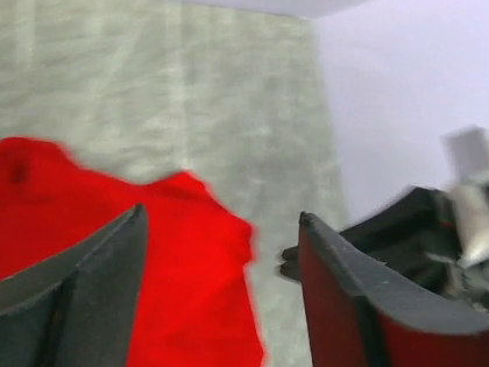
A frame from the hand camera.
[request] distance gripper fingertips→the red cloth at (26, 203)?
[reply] The gap is 6.3 in.
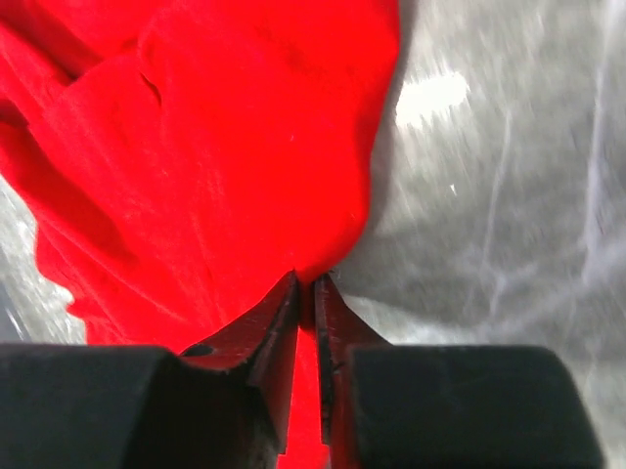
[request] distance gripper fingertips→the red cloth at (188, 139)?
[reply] The gap is 2.9 in.
